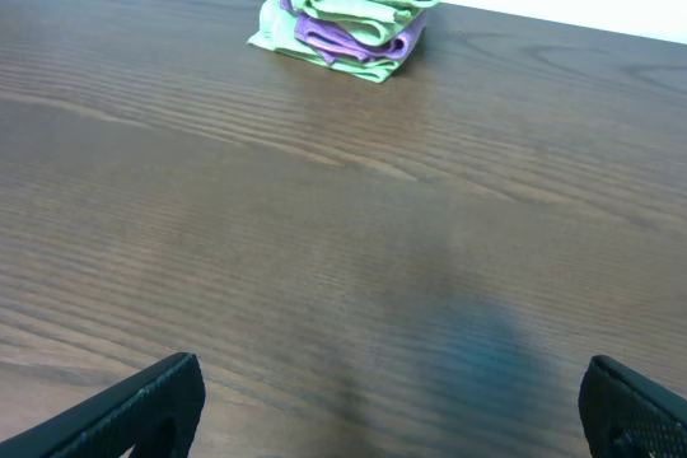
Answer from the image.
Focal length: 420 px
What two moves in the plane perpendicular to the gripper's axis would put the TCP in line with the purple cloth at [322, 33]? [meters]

Shift 0.060 meters to the left and 0.068 meters up.

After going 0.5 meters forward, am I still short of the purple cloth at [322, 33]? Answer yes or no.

No.

